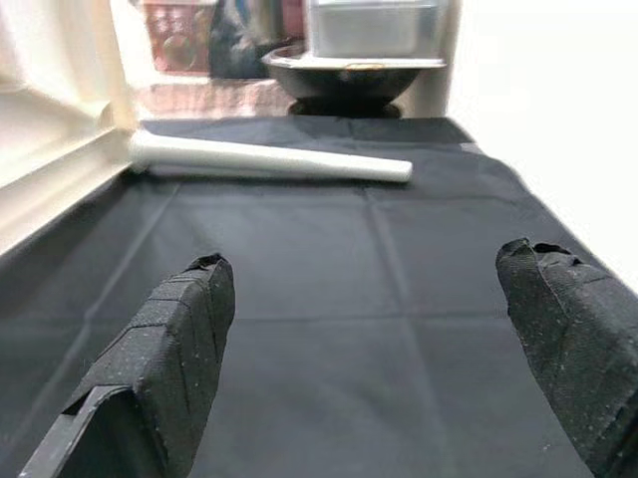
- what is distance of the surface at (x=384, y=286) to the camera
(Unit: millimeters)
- 332 mm
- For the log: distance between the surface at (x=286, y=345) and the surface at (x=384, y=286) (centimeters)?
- 10.3 cm
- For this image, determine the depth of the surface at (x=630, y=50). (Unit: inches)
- 14.9 in
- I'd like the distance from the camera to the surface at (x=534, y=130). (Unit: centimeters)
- 54.4 cm
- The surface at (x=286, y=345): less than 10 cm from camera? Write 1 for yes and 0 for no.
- 0
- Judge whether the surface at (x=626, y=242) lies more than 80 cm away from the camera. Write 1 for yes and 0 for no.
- 0
